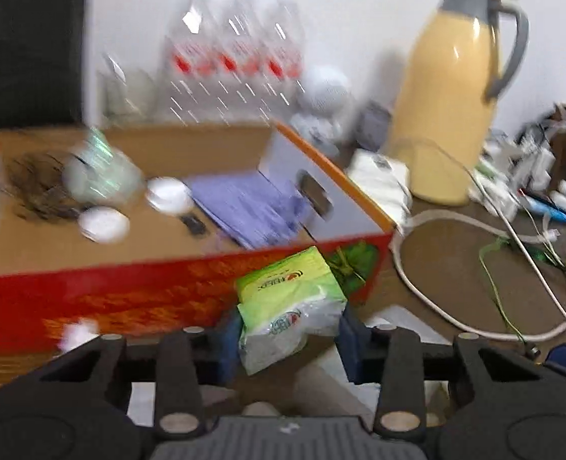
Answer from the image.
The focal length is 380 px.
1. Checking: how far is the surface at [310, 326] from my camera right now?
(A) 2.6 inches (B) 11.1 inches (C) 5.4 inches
C
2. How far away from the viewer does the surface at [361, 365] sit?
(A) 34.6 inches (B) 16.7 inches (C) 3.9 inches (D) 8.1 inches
C
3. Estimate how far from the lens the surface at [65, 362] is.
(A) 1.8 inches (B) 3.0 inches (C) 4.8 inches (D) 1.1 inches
B
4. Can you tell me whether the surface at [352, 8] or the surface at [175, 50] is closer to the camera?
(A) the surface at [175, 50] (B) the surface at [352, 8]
A
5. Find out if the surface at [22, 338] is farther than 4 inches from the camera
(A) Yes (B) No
A
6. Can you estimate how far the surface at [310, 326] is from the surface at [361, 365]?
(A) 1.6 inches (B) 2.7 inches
A
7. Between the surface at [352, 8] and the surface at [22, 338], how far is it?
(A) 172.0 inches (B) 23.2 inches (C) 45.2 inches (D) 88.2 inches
B
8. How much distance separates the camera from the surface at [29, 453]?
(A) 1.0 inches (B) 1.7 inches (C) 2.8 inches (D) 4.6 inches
B
